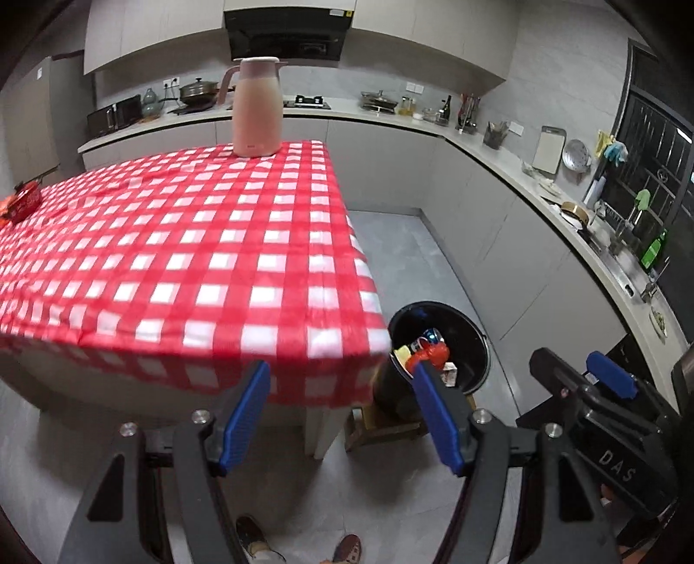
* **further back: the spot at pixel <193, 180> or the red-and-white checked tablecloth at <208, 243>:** spot at pixel <193, 180>
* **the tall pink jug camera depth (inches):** 19
